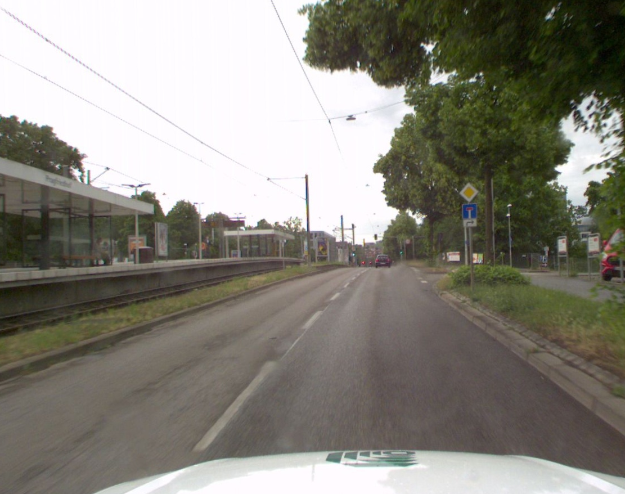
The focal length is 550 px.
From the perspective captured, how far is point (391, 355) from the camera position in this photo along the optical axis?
7550mm

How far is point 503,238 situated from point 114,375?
53.4 m

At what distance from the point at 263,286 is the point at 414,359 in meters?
15.7

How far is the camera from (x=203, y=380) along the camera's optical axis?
655 cm

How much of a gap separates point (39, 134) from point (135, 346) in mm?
52055

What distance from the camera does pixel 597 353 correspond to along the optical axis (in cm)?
604

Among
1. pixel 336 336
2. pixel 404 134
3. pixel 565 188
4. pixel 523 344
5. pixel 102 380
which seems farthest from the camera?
pixel 565 188

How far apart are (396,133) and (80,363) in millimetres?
33138

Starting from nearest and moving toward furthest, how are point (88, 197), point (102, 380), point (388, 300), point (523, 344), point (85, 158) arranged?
point (102, 380), point (523, 344), point (388, 300), point (88, 197), point (85, 158)

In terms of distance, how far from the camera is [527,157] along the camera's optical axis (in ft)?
47.8

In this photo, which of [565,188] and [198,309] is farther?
[565,188]

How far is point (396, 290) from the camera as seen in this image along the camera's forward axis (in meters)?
19.8

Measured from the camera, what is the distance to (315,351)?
26.0 ft

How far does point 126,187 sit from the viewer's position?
1164 inches

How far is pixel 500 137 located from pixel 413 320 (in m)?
6.80

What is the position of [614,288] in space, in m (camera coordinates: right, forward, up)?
(3.97, 6.77, -0.54)

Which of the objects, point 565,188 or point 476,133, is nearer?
point 476,133

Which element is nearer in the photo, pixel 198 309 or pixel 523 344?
pixel 523 344

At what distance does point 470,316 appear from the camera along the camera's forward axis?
1111 cm

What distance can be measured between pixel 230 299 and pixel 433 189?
915 inches

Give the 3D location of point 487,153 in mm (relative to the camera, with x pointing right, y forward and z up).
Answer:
(5454, 16278, 2817)

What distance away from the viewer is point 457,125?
15.8 m

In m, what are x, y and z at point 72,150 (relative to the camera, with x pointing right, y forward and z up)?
(-23.58, 57.14, 9.55)
